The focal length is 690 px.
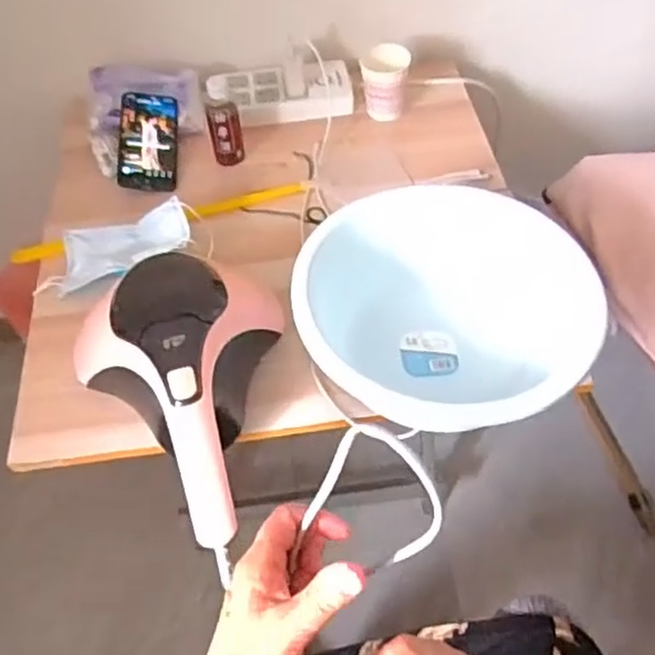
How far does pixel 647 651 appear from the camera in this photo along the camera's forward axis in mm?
1137

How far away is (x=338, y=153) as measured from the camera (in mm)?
962

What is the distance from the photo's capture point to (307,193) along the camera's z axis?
3.000 ft

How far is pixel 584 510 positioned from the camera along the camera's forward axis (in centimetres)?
123.4

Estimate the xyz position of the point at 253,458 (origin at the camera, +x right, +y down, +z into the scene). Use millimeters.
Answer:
(-140, 246, 1298)

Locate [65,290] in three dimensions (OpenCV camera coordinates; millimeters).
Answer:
(-309, -44, 813)

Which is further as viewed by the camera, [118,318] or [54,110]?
[54,110]

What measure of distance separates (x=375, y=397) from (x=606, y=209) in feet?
1.753

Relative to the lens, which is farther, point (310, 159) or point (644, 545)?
point (644, 545)

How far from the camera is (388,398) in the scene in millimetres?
638

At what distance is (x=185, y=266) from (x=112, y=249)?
0.204m

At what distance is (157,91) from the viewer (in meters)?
1.011

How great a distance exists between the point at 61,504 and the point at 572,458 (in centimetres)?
94.3

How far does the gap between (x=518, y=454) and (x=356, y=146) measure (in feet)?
2.148

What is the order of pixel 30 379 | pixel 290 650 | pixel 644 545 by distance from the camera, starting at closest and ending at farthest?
pixel 290 650
pixel 30 379
pixel 644 545

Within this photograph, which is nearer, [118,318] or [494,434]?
[118,318]

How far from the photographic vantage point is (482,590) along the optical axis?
1223mm

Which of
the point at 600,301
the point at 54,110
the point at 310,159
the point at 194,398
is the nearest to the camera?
the point at 194,398

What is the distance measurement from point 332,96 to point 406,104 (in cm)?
11.9

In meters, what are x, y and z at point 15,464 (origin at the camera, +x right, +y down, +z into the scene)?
(-0.318, 0.140, 0.701)

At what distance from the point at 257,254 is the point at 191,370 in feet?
0.934

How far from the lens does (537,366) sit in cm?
74.2

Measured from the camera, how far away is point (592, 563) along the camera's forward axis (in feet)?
3.955
